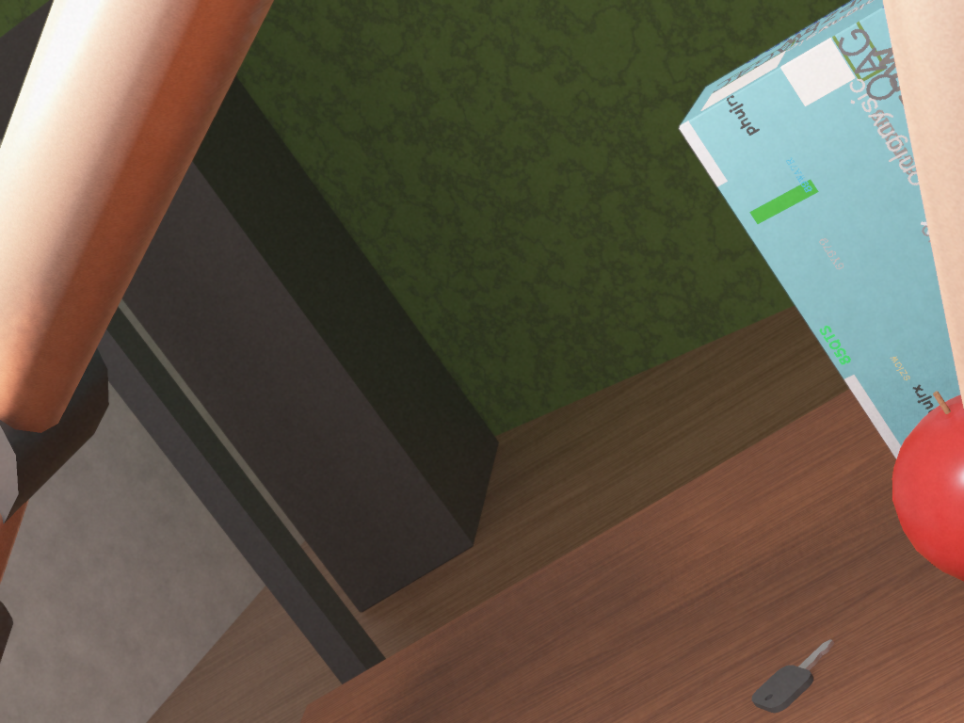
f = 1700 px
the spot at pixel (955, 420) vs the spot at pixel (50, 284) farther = spot at pixel (955, 420)
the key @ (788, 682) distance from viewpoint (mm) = 752
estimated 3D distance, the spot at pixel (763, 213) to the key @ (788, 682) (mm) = 218
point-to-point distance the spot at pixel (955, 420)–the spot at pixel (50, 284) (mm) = 372
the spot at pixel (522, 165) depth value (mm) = 3726
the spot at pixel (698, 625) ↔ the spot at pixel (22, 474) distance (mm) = 394
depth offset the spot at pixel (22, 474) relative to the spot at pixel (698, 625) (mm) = -269
